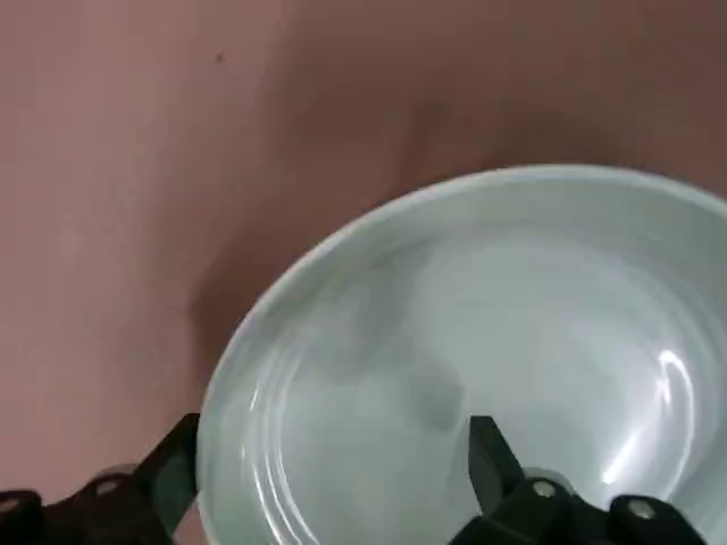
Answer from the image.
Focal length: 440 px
Operator: What distance lies between the green IKEA plate at (477,376) and the tips of the gripper in mm?
Robot: 50 mm.
